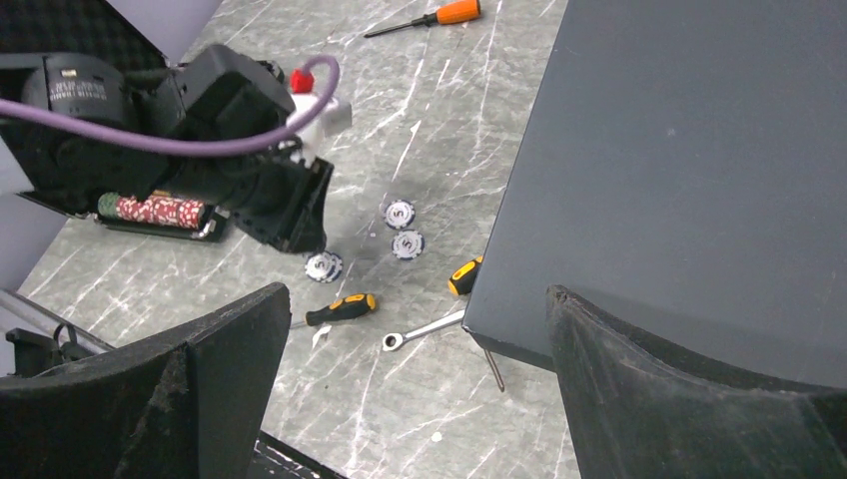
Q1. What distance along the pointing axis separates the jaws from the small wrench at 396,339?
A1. 143 mm.

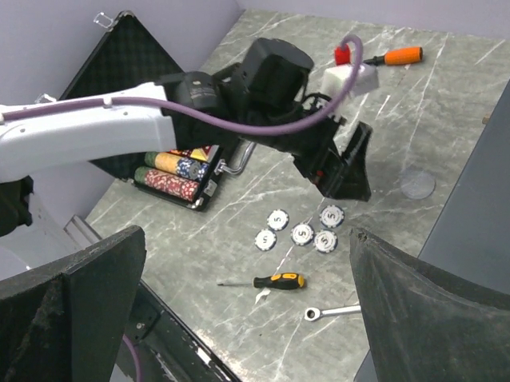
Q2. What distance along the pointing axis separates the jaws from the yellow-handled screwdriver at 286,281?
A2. 154 mm.

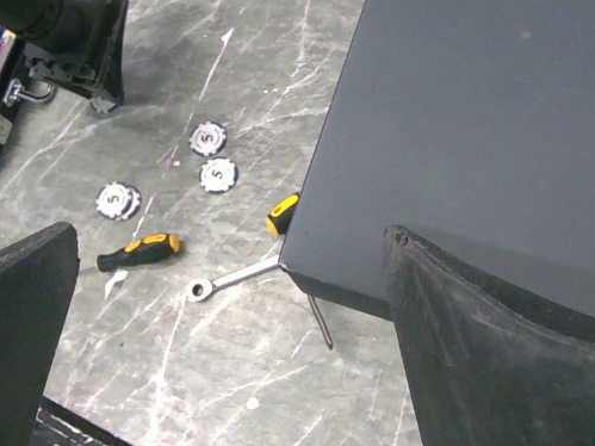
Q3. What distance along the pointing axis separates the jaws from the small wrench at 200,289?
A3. 145 mm.

